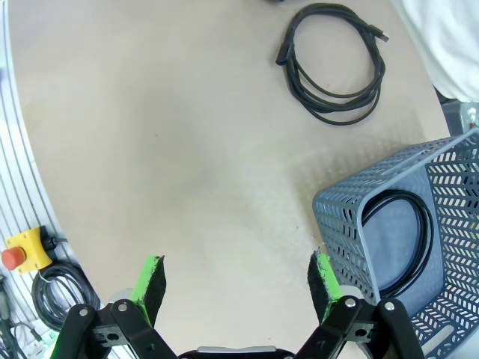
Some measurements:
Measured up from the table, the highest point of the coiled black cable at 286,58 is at 3.0 centimeters.
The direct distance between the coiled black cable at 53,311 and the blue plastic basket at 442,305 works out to 72.9 centimeters.
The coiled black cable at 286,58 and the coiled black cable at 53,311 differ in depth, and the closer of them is the coiled black cable at 286,58.
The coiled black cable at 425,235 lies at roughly 34.3 centimeters from the camera.
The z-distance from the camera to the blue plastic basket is 34.1 centimeters.
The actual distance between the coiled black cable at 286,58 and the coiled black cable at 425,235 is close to 32.7 centimeters.
